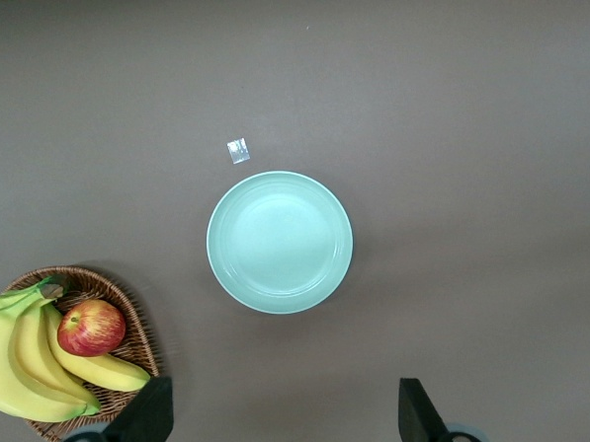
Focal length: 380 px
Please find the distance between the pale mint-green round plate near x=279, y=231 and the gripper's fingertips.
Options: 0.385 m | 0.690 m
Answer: 0.385 m
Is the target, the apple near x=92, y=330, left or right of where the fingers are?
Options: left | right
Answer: left
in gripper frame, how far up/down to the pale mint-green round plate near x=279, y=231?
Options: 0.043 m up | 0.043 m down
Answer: 0.043 m up
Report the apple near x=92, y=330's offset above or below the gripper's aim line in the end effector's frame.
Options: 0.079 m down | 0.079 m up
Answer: 0.079 m down
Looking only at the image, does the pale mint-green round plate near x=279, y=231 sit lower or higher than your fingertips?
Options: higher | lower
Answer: higher
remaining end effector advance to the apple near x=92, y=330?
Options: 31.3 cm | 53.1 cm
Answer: 31.3 cm
